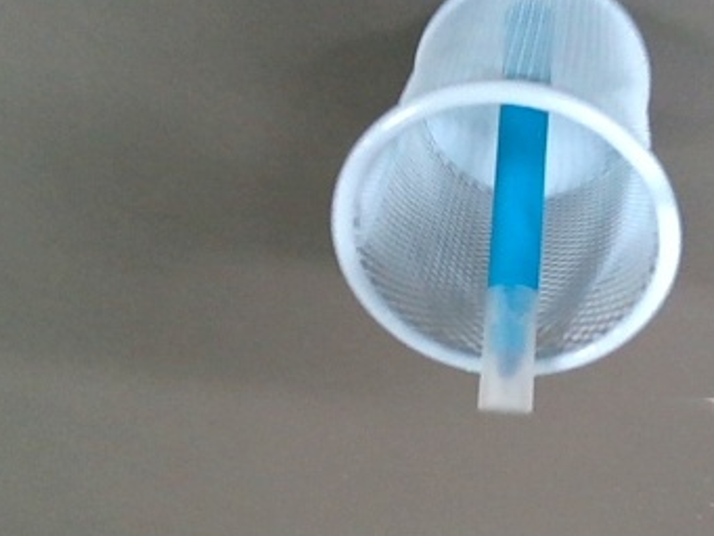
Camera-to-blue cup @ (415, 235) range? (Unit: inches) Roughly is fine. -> 10 in
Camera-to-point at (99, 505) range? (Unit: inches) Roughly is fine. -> 19 in
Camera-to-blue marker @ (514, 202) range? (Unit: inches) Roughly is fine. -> 9 in
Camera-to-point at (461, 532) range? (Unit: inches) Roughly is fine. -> 17 in
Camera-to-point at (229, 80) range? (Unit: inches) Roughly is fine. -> 12 in
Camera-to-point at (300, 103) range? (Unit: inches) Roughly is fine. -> 12 in
